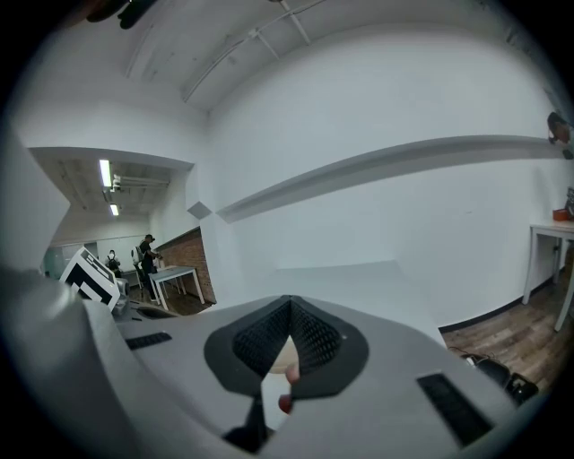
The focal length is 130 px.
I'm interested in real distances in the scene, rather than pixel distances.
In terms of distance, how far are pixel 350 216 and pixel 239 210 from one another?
1.18 meters

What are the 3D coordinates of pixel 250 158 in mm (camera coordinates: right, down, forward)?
(-365, -700, 1204)

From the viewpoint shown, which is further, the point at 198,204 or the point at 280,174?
the point at 198,204

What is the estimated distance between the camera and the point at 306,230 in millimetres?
1157

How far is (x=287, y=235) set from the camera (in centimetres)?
125.0

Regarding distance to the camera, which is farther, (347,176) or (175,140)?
(175,140)

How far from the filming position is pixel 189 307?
7.347 ft

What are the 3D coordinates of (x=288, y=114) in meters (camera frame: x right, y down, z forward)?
(0.000, -1.016, 0.977)

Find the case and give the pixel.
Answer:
[282,358]

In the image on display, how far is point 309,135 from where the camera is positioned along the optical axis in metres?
0.91

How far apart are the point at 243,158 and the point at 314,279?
1295 millimetres

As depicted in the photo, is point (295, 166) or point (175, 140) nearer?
point (295, 166)

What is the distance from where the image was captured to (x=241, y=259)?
5.216ft

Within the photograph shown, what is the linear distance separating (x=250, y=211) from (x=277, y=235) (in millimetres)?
424

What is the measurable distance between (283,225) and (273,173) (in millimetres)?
472

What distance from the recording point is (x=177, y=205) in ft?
7.71

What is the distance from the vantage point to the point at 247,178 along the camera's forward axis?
123.8cm

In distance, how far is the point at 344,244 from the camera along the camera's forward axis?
101.1 cm
